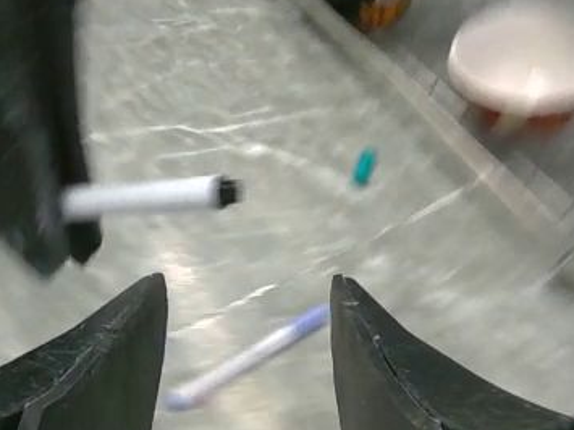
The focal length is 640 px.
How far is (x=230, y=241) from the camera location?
469 millimetres

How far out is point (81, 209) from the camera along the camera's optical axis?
190 millimetres

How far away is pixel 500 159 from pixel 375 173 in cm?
10.4

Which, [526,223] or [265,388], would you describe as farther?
[526,223]

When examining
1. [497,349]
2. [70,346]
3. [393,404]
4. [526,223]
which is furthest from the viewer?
[526,223]

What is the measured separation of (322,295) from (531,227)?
0.167 metres

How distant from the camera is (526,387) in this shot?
42.8cm

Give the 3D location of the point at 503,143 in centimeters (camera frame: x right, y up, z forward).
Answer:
(17.9, 6.0, 53.1)

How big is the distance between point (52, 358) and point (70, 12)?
0.415 ft

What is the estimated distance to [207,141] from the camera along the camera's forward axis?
0.517m

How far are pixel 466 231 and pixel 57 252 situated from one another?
36.5 centimetres

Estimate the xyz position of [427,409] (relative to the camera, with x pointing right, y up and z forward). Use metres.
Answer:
(0.016, -0.022, 0.073)

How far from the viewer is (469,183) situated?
51.6 cm

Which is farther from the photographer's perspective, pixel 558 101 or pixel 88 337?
pixel 558 101

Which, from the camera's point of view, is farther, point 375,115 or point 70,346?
point 375,115

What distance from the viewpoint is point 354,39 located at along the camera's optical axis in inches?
21.23

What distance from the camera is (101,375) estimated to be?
94 millimetres

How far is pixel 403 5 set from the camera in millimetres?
562

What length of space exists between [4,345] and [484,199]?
0.370 m

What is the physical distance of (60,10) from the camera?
0.181 metres

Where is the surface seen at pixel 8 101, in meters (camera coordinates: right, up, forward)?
(-0.077, 0.032, 0.173)

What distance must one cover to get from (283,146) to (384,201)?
0.306ft

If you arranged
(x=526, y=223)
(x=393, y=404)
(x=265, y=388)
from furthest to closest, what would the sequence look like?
(x=526, y=223) > (x=265, y=388) > (x=393, y=404)
